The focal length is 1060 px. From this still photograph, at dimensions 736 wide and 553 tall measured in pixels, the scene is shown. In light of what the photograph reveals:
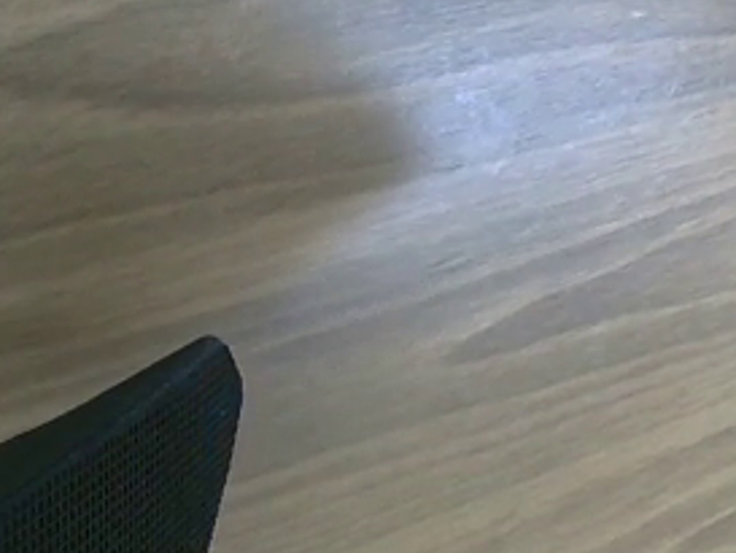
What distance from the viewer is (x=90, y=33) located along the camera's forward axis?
6.34 inches

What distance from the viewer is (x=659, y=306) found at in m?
0.22

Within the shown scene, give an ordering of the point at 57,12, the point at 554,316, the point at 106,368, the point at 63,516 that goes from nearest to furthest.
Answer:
the point at 63,516 → the point at 57,12 → the point at 106,368 → the point at 554,316

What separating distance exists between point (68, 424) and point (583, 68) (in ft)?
0.38

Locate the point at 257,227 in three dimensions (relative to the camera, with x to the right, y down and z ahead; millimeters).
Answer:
(-18, -8, 181)

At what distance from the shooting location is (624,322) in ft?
0.71

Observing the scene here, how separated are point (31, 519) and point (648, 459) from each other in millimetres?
164

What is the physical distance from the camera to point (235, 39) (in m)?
0.17

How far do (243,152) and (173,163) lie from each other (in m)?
0.01

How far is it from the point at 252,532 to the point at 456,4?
0.10 meters

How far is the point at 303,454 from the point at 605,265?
0.07 meters

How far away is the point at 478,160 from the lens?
0.627ft

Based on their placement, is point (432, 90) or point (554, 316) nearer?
point (432, 90)

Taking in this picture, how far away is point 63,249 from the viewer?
17.1cm

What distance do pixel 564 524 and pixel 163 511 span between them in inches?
4.92

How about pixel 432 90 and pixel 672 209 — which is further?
pixel 672 209

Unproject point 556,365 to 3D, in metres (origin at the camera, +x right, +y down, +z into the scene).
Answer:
(0.039, 0.018, 0.213)

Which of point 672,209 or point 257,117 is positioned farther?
point 672,209

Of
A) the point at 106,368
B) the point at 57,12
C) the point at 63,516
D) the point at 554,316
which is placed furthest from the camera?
the point at 554,316

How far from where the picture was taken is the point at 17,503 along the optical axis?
0.313ft

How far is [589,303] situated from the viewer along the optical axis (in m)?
0.21

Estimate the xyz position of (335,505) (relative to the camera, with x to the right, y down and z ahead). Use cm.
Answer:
(-0.6, 4.3, 20.6)

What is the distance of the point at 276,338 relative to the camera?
0.19m
